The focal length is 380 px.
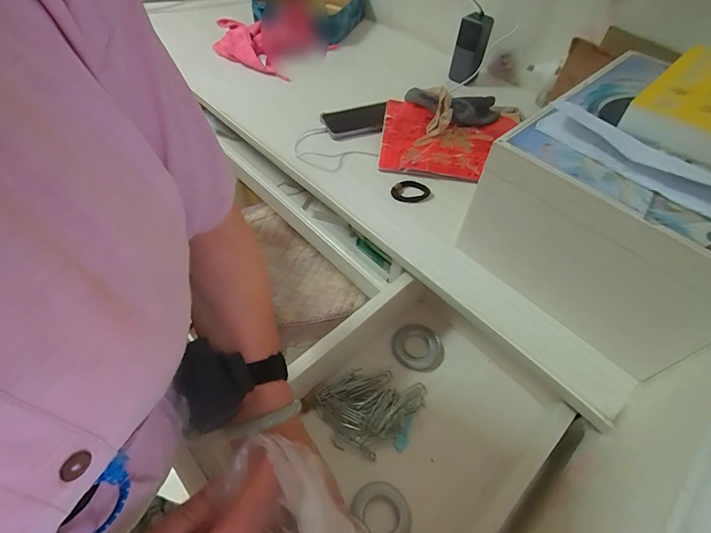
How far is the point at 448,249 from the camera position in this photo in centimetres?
56.5

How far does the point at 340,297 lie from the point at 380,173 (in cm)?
36.9

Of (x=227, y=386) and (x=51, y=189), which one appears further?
(x=227, y=386)

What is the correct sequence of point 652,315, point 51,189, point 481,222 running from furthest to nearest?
point 481,222 → point 652,315 → point 51,189

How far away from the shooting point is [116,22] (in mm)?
184

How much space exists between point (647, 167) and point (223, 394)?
0.461 meters

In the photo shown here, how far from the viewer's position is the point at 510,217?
0.466 m

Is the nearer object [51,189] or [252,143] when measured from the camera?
[51,189]

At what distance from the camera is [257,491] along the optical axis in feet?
0.844

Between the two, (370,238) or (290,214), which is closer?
(370,238)

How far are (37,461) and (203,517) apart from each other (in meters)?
0.135

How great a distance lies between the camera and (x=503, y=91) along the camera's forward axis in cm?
85.8

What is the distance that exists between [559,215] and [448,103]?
1.115 ft

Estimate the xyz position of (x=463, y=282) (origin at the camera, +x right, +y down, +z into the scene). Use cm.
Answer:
(14.8, 2.2, 51.7)

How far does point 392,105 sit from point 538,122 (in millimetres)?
359

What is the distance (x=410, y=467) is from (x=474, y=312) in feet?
0.779

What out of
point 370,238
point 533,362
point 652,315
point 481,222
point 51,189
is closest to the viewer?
point 51,189

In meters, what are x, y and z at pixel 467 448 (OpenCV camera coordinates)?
(0.162, 0.264, 0.546)

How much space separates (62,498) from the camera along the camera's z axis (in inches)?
6.25

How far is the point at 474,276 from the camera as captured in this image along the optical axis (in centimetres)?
52.5

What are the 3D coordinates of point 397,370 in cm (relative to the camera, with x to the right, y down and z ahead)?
(6.9, 16.9, 61.2)

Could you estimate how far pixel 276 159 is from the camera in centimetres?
68.2

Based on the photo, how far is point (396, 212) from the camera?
610 millimetres
